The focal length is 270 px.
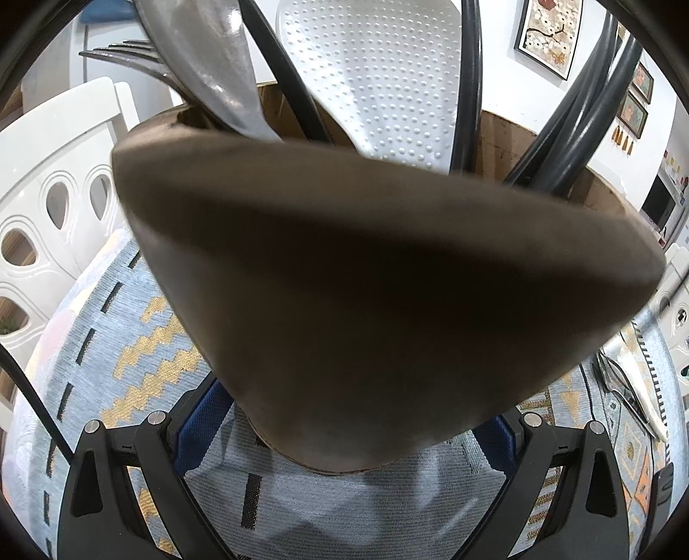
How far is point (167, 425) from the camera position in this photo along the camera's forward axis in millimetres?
65

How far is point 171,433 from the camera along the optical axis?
0.063m

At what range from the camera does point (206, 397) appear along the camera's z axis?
0.272 ft
